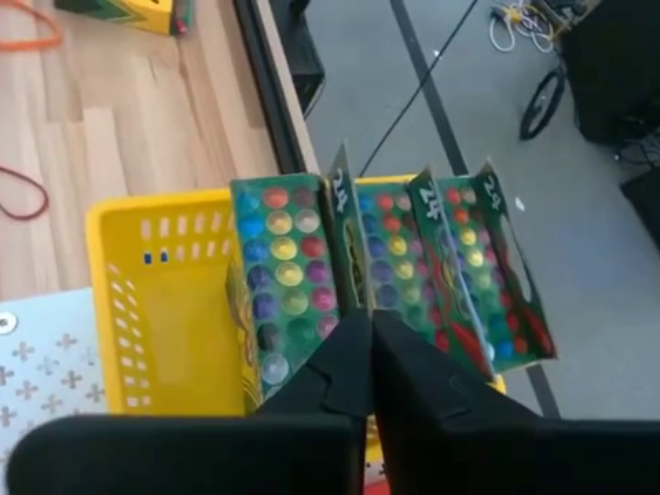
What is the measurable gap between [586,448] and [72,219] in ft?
1.22

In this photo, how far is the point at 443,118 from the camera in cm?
173.5

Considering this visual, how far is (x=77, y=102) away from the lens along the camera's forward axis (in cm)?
37.0

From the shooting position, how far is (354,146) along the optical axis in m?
1.52

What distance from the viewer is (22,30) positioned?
0.37 m

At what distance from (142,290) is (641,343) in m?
1.98

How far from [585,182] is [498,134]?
1.507 ft

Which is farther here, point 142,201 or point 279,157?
point 279,157

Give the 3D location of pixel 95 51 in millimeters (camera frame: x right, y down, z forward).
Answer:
(-207, -173, 391)

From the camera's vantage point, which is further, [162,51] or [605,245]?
[605,245]

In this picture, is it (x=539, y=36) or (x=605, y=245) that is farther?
(x=539, y=36)

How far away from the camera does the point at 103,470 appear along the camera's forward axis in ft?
0.11

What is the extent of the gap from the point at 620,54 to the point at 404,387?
2.32 meters

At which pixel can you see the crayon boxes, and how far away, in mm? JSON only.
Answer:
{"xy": [358, 297], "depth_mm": 128}

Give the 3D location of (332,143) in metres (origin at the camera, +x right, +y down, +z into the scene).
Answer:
(0.008, -0.348, 1.494)

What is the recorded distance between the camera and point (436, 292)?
0.15 meters

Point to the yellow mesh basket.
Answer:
(165, 337)

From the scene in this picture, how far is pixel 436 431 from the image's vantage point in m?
0.06

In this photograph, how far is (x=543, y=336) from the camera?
14.4 centimetres
